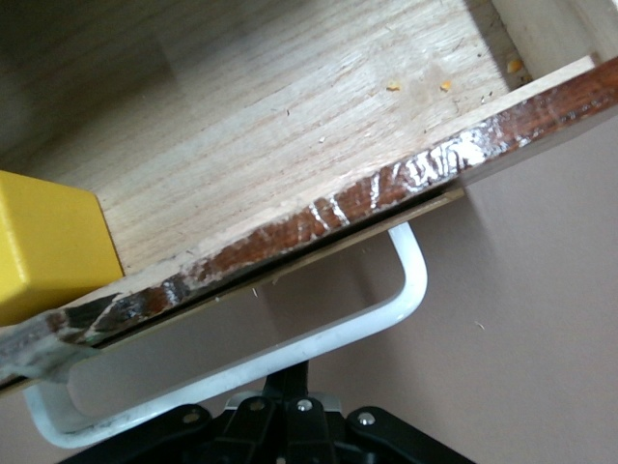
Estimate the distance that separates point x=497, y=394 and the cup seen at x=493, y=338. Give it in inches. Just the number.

no cup in this image

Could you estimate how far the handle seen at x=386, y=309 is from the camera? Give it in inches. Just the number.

5.4

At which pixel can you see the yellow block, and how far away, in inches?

x=48, y=243, 6.1 inches

